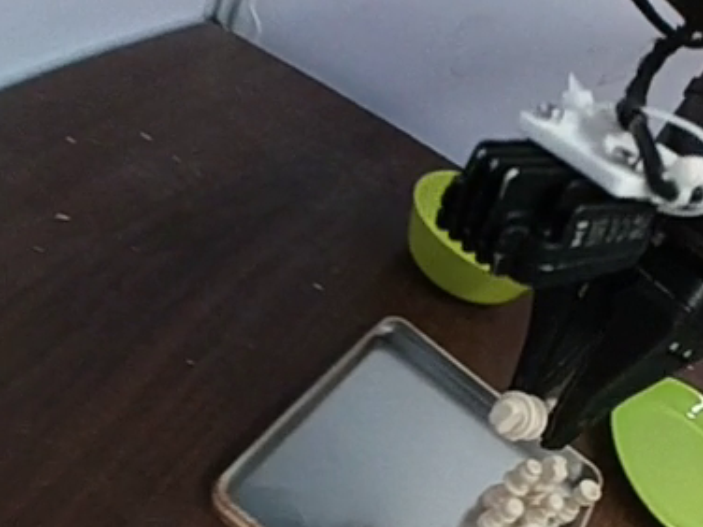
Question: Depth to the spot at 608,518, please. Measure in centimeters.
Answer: Estimated at 33.8cm.

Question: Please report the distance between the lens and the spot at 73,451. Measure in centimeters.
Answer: 27.1cm.

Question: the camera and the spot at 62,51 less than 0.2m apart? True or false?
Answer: false

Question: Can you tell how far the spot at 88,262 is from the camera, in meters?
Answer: 0.357m.

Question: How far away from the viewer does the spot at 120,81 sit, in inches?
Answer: Somewhere near 20.2in.

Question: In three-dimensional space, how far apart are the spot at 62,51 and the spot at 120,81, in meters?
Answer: My estimate is 0.082m.

